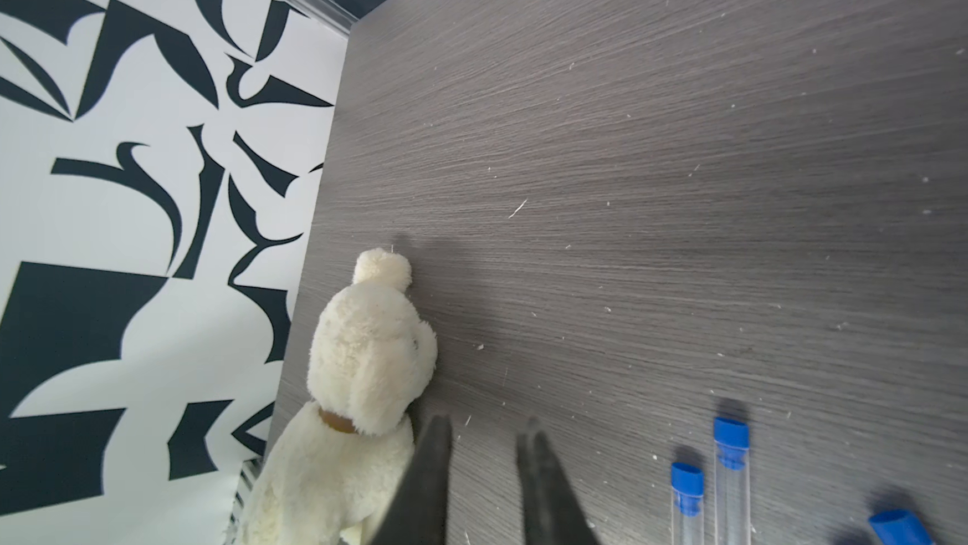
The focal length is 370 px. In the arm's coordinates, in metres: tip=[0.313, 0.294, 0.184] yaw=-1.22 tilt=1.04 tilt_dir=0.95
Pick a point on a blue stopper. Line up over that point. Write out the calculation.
Blue stopper: pixel (898, 527)
Going straight down, the gripper lands at: (702, 395)
Error right in the image ≈ 0.068 m
Error up in the image ≈ -0.041 m
Image right, in the arm's axes = (cos(yaw), sin(yaw)) = (cos(-1.22), sin(-1.22)) = (0.344, -0.939)
Image up, in the arm's axes = (-sin(yaw), cos(yaw)) = (0.939, 0.344)
Move = error right × image right + error up × image up = 0.068 × (0.344, -0.939) + (-0.041) × (0.939, 0.344) = (-0.015, -0.078) m
New position = tip + move = (0.313, 0.294) + (-0.015, -0.078) = (0.298, 0.216) m
Distance to move = √((-0.015)² + (-0.078)²) = 0.079 m
Lined up before the move (within 0.02 m)? 0.079 ≥ 0.02, so no
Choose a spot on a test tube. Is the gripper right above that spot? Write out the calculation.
Test tube: pixel (732, 432)
Going straight down, the gripper lands at: (702, 395)
Error right in the image ≈ 0.015 m
Error up in the image ≈ -0.015 m
Image right, in the arm's axes = (cos(yaw), sin(yaw)) = (cos(-1.22), sin(-1.22)) = (0.344, -0.939)
Image up, in the arm's axes = (-sin(yaw), cos(yaw)) = (0.939, 0.344)
Move = error right × image right + error up × image up = 0.015 × (0.344, -0.939) + (-0.015) × (0.939, 0.344) = (-0.009, -0.019) m
New position = tip + move = (0.313, 0.294) + (-0.009, -0.019) = (0.304, 0.275) m
Distance to move = √((-0.009)² + (-0.019)²) = 0.021 m
Lined up (within 0.02 m)? 0.021 ≥ 0.02, so no
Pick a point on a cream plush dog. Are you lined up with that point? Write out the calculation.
Cream plush dog: pixel (340, 456)
Going straight down, the gripper lands at: (702, 395)
Error right in the image ≈ -0.239 m
Error up in the image ≈ -0.051 m
Image right, in the arm's axes = (cos(yaw), sin(yaw)) = (cos(-1.22), sin(-1.22)) = (0.344, -0.939)
Image up, in the arm's axes = (-sin(yaw), cos(yaw)) = (0.939, 0.344)
Move = error right × image right + error up × image up = -0.239 × (0.344, -0.939) + (-0.051) × (0.939, 0.344) = (-0.130, 0.207) m
New position = tip + move = (0.313, 0.294) + (-0.130, 0.207) = (0.183, 0.501) m
Distance to move = √((-0.130)² + 0.207²) = 0.244 m
Lined up (within 0.02 m)? 0.244 ≥ 0.02, so no
